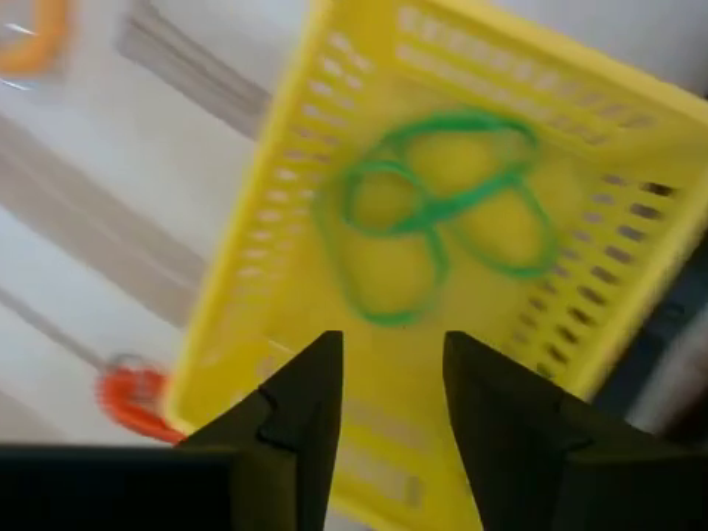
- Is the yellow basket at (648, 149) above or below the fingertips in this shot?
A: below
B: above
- B
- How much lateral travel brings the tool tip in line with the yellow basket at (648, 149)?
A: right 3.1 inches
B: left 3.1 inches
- A
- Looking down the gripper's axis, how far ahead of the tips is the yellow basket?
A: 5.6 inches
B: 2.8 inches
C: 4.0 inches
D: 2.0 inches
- D
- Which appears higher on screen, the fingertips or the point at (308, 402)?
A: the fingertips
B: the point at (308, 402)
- A
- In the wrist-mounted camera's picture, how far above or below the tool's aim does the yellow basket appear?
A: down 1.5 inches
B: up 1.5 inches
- B
